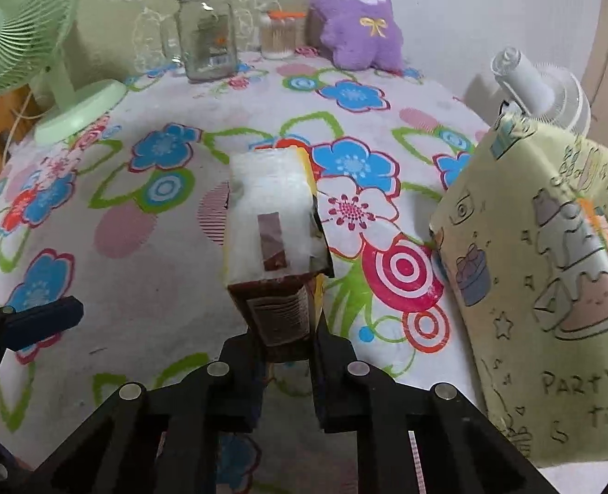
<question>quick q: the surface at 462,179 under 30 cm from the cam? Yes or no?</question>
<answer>Yes</answer>
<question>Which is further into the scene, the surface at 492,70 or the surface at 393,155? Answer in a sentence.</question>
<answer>As for the surface at 492,70 and the surface at 393,155, the farther away is the surface at 492,70.</answer>
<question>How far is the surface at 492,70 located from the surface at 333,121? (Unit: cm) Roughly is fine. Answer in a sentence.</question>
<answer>The surface at 492,70 and the surface at 333,121 sit about 51 cm from each other.</answer>
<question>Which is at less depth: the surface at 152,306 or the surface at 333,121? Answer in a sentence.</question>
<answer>Of the two, the surface at 152,306 and the surface at 333,121, the one nearest the camera is the surface at 152,306.</answer>
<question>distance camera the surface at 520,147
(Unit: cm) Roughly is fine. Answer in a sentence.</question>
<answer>The distance from the camera to the surface at 520,147 is 9 cm.</answer>
